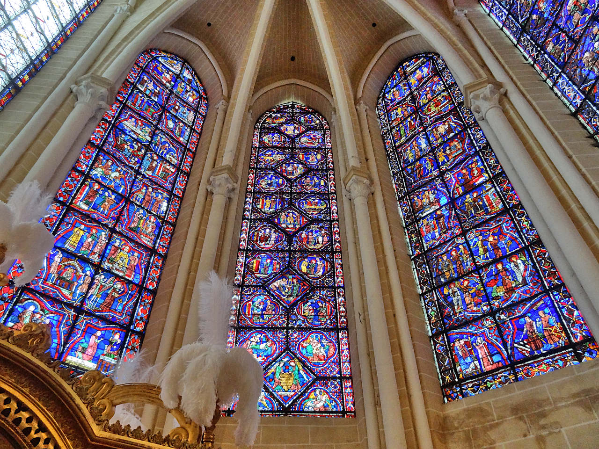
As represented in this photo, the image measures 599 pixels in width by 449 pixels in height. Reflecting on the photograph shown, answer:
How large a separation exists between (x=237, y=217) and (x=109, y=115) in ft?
9.02

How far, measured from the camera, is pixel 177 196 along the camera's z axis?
721 centimetres

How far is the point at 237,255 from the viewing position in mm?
6727

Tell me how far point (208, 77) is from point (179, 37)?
39.8 inches

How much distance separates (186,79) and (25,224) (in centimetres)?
761

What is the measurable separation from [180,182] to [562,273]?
5.82 metres

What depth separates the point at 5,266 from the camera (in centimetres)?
253

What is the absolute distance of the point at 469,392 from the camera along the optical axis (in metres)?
4.78

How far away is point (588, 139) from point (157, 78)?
24.4 feet

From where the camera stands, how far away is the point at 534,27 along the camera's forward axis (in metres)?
6.89

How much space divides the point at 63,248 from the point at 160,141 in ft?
10.1

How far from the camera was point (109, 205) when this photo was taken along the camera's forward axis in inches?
239

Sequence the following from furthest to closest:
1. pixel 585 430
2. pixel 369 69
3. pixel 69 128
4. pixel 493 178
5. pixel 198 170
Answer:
pixel 369 69 > pixel 198 170 > pixel 493 178 > pixel 69 128 > pixel 585 430

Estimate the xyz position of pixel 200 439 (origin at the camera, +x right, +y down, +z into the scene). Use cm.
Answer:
(-52, 114, 226)

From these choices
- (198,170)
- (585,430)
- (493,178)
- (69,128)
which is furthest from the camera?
(198,170)

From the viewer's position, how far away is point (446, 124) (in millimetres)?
7605

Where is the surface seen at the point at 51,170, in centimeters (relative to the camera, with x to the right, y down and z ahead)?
(-270, -59, 464)

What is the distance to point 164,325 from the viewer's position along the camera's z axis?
515 centimetres

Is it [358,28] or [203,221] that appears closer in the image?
[203,221]

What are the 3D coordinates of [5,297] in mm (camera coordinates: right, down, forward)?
(-3015, 752, 4375)

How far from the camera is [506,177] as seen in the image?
6047 millimetres

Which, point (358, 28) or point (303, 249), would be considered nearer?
point (303, 249)

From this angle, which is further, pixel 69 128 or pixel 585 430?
pixel 69 128
